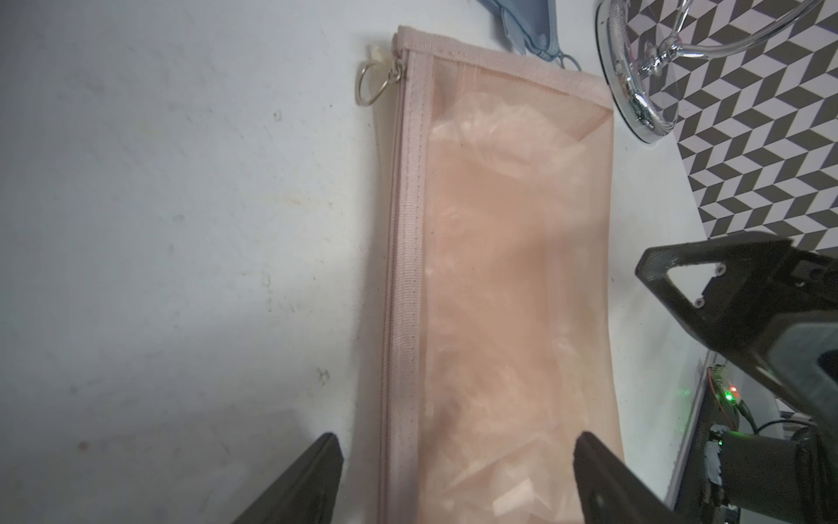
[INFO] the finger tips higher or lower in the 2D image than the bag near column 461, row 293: lower
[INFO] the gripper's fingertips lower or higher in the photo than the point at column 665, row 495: higher
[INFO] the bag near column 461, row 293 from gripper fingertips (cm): 6
